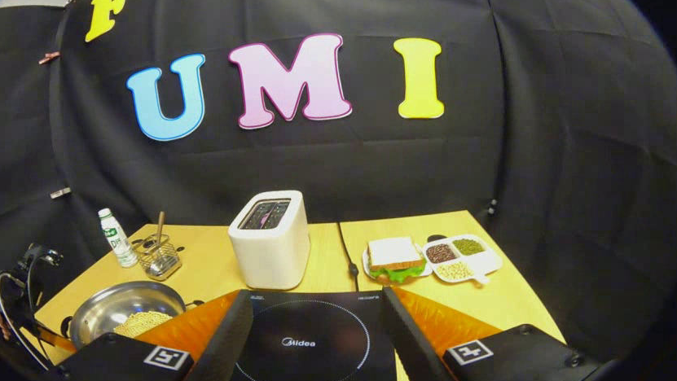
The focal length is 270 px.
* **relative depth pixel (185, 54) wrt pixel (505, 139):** -18 centimeters
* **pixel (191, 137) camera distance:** 79 centimeters
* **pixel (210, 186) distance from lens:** 87 centimeters
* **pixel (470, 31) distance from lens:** 69 centimeters
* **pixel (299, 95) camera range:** 77 centimeters
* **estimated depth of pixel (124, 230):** 84 centimeters
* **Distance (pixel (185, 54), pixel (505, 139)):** 121 centimeters
